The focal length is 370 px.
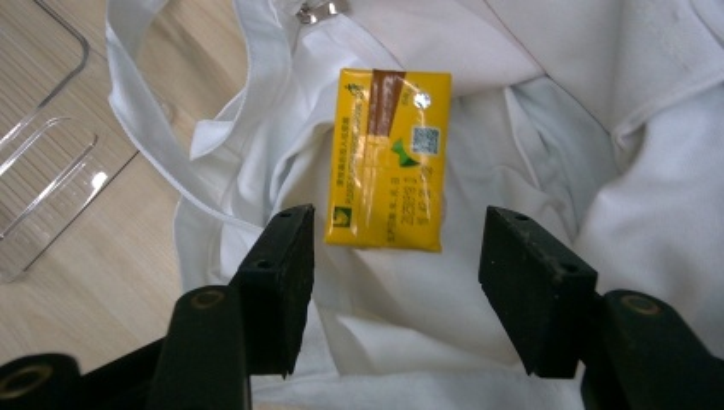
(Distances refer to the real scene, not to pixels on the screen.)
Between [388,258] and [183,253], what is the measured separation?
0.114 metres

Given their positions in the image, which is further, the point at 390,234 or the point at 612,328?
the point at 390,234

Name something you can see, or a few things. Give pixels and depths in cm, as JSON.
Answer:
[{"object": "yellow carton", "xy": [388, 158], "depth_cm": 12.7}, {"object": "white bag", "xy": [547, 111], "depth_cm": 22.1}]

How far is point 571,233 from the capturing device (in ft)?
0.692

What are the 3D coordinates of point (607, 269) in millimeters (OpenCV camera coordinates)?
(100, 26, 151)

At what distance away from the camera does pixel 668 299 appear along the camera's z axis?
140mm

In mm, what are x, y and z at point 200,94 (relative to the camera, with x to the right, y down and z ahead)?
(-107, -73, 246)

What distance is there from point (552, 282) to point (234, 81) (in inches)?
9.28

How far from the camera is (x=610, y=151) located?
19.0 centimetres

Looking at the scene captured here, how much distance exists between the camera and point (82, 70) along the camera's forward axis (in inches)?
9.86

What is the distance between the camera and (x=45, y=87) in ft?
0.820

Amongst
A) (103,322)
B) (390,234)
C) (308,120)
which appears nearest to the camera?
(390,234)

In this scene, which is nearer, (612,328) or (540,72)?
(612,328)

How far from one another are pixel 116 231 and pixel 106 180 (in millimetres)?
35

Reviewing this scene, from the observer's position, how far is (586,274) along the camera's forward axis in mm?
68

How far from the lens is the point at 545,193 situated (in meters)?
0.211

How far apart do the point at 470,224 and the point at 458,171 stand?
0.110 ft

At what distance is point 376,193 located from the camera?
126 mm
